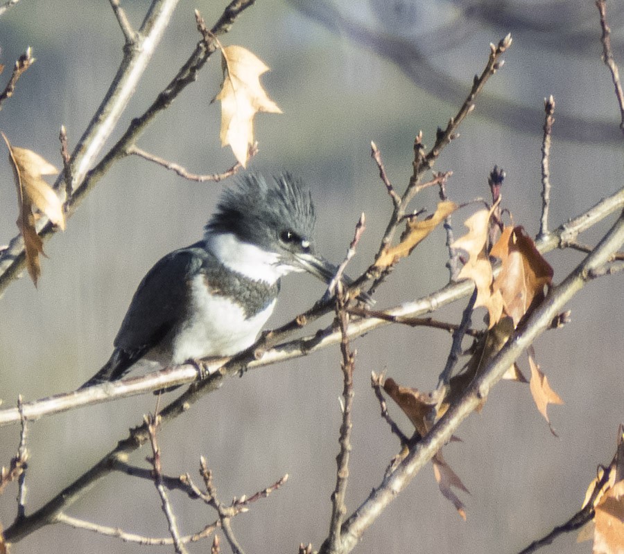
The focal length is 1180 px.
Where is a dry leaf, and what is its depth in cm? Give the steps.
Position in the image: (241, 100)
Edge pixels: (243, 48), (243, 166)
Span in pixels = 166 − 48 = 118 px
Actual span ≈ 7.2 cm
Depth = focal length × actual span ÷ span in pixels = 1180 × 7.2 ÷ 118 = 72.0 cm
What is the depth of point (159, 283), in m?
1.013
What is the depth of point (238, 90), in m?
0.715
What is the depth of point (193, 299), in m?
0.992
